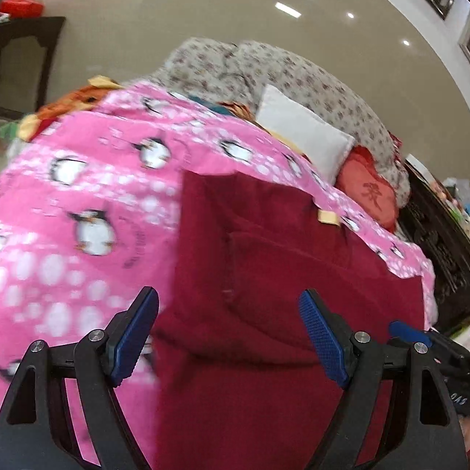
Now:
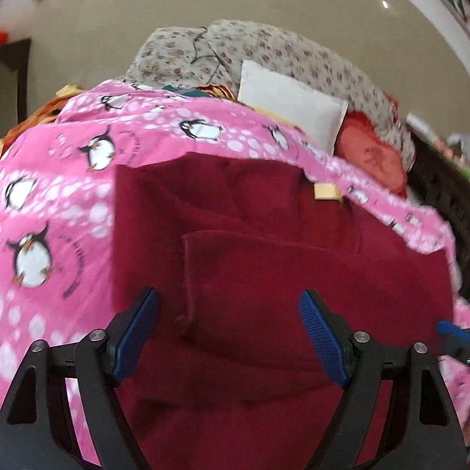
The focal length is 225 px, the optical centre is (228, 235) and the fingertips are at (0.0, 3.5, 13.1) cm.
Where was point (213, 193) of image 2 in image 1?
[248, 206]
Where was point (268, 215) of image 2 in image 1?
[285, 229]
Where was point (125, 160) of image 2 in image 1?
[179, 166]
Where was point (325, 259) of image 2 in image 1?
[324, 268]
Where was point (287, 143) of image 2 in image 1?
[300, 172]
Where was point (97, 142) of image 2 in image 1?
[153, 144]
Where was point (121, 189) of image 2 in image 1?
[187, 191]
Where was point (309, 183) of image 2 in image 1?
[316, 208]
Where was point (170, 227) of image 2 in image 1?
[219, 226]
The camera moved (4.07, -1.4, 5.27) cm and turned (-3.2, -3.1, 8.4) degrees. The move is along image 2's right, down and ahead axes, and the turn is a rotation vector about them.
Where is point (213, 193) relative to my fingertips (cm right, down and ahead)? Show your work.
Same point in image 1: (248, 206)
Lens distortion: small
Without the rotation = (248, 206) rotated by (3.2, 3.1, -8.4) degrees = (255, 189)
Disparity in x = 255 - 213 = 42 px
Pixels from centre = 255 - 228 = 27 px
Depth = (focal length * move right - pixels from centre * move ahead) / disparity = (225 * 4.07 - 27 * 5.27) / 42 = (915.75 - 142.29) / 42 = 773.46 / 42 = 18.4 cm
Right of the camera = (x - centre x) * depth / focal length = (213 - 228) * 18.4 / 225 = -1.2 cm
Down from the camera = (y - centre y) * depth / focal length = (193 - 235) * 18.4 / 225 = -3.4 cm
Offset = (right, down, depth) - fingertips = (-1.2, -3.4, 18.4) - (0.0, 3.5, 13.1) = (-1.2, -6.9, 5.3) cm
Between the fingers? no
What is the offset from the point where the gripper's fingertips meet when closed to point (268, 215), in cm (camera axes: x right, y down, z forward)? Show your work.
Same point in image 1: (285, 229)
Lens distortion: small
Without the rotation = (285, 229) rotated by (3.2, 3.1, -8.4) degrees = (296, 207)
Disparity in x = 296 - 268 = 28 px
Pixels from centre = 296 - 228 = 68 px
Depth = (focal length * move right - pixels from centre * move ahead) / disparity = (225 * 4.07 - 68 * 5.27) / 28 = (915.75 - 358.36) / 28 = 557.39 / 28 = 19.9 cm
Right of the camera = (x - centre x) * depth / focal length = (268 - 228) * 19.9 / 225 = 3.5 cm
Down from the camera = (y - centre y) * depth / focal length = (215 - 235) * 19.9 / 225 = -1.8 cm
Offset = (right, down, depth) - fingertips = (3.5, -1.8, 19.9) - (0.0, 3.5, 13.1) = (3.5, -5.3, 6.8) cm
Between the fingers? no
